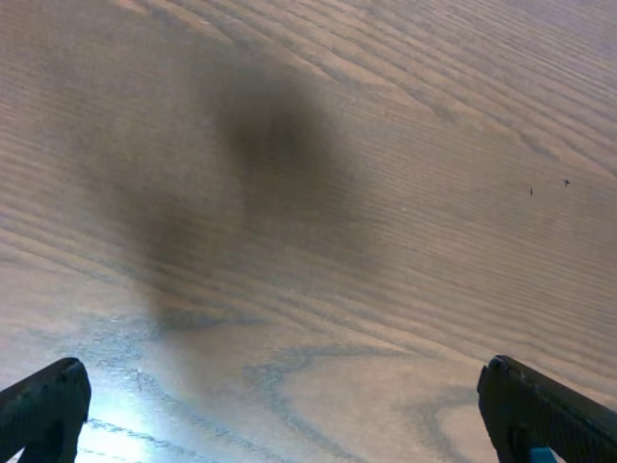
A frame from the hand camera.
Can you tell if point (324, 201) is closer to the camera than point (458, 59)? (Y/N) Y
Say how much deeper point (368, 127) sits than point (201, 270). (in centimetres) 5.3
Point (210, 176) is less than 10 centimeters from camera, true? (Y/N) N
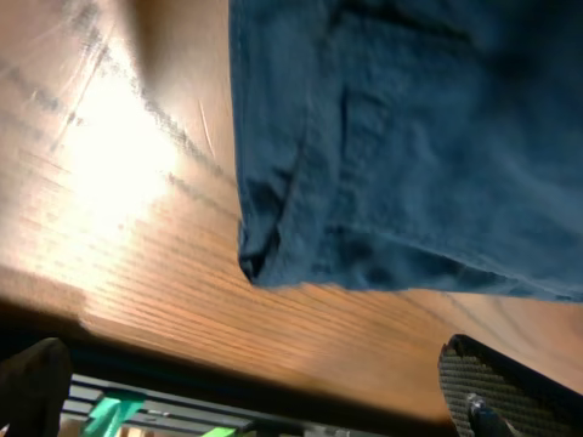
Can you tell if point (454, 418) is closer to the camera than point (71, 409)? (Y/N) Y
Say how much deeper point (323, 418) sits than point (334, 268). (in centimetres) 13.0
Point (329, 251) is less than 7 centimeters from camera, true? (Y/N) N
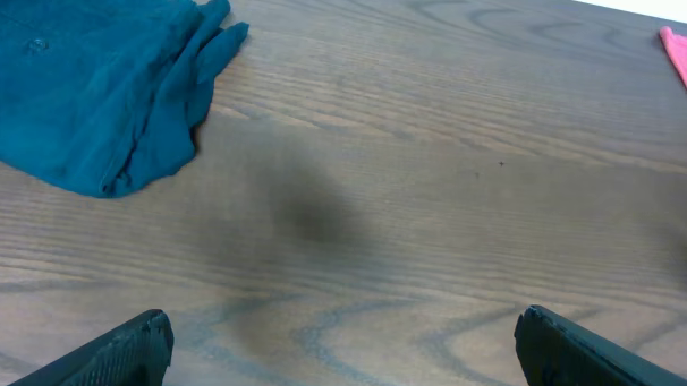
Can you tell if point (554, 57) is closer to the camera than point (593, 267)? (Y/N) N
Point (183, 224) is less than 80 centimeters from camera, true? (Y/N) Y
